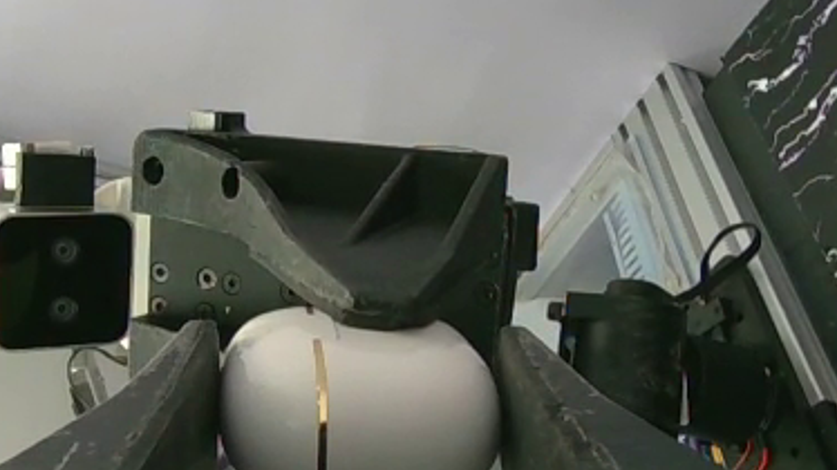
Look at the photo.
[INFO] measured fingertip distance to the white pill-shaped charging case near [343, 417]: 24 mm
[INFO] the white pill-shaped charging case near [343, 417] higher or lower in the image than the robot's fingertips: lower
